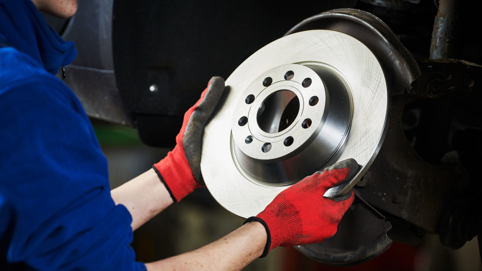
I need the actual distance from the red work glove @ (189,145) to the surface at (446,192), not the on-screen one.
The straight-line distance between the red work glove @ (189,145) and the surface at (446,192) is 39.0 cm.
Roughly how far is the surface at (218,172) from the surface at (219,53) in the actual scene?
distance from the surface at (218,172) to the surface at (219,53) is roughly 32.5 cm
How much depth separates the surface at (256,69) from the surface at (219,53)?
Taking the surface at (256,69) as the reference, the surface at (219,53) is farther away by 21.5 cm.
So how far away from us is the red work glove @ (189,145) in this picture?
Relative to the camera, the red work glove @ (189,145) sits at a depth of 93.0 cm.
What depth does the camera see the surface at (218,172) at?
The surface at (218,172) sits 90.7 cm from the camera.
